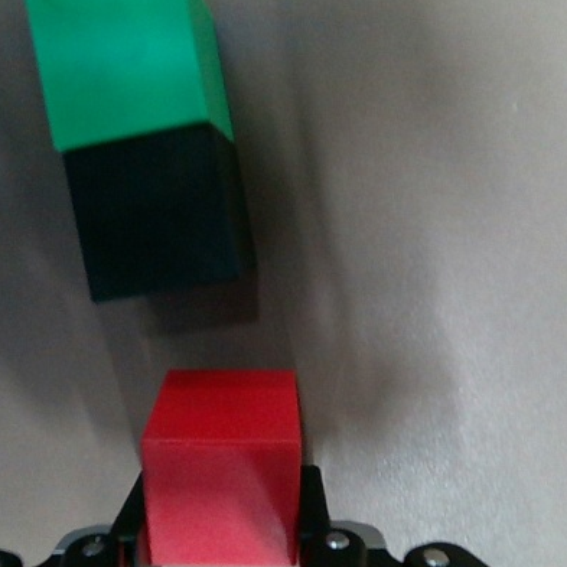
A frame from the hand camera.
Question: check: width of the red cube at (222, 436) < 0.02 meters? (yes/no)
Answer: No

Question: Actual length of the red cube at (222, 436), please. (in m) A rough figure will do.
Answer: 0.05 meters

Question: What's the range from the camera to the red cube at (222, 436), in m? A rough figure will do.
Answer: 0.12 meters

